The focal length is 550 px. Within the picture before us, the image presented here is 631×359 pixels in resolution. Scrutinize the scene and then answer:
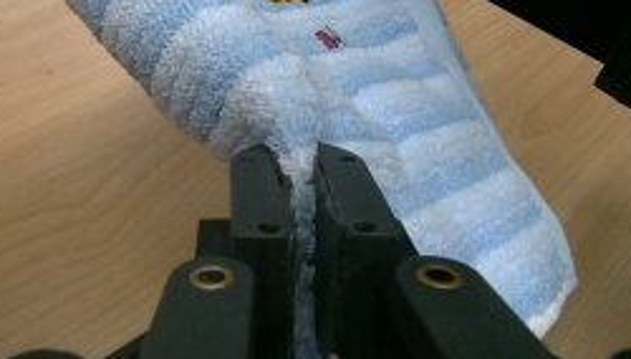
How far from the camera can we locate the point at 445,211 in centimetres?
14.5

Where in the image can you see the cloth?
(294, 8)

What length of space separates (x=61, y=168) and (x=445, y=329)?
0.812 feet

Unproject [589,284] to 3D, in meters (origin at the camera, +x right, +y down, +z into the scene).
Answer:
(0.130, 0.050, 0.287)

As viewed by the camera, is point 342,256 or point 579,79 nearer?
point 342,256

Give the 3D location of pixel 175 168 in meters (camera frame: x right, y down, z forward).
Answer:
(-0.073, -0.006, 0.279)

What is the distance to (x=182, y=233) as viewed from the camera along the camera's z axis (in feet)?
0.84

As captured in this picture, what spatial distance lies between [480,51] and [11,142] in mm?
310

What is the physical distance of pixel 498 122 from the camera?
35.2 cm

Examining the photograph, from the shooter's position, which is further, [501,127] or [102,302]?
[501,127]

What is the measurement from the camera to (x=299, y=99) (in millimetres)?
102

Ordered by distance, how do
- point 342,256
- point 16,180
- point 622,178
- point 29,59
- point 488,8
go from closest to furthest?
point 342,256 < point 16,180 < point 29,59 < point 622,178 < point 488,8

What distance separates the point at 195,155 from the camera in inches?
11.32

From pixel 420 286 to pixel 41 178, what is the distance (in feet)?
0.79

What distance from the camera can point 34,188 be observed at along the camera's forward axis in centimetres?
25.4

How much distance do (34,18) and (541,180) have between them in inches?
12.80

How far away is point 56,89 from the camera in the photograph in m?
0.30

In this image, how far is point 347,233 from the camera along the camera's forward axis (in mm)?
79
